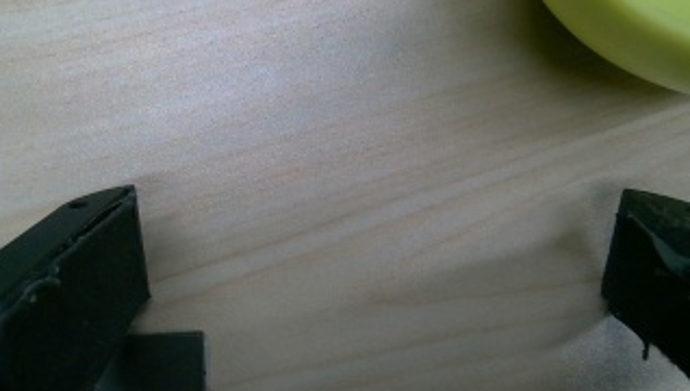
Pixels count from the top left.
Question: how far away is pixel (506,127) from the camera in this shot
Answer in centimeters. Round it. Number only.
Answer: 10

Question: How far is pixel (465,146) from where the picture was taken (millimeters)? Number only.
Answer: 102

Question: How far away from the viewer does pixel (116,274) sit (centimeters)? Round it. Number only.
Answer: 8

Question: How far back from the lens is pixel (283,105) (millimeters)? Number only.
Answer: 102

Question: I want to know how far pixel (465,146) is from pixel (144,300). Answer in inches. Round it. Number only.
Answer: 3

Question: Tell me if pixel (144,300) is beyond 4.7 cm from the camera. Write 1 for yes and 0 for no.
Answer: 1

